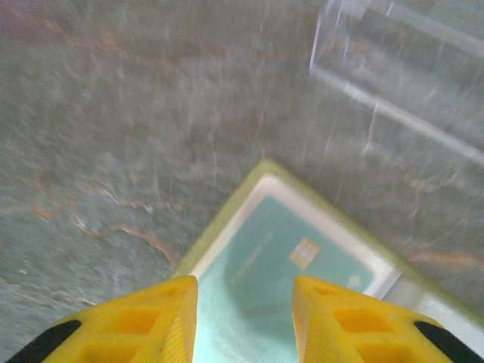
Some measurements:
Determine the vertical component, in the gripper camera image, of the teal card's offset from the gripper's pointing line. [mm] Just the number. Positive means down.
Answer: 37
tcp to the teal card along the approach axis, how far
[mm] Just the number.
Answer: 16
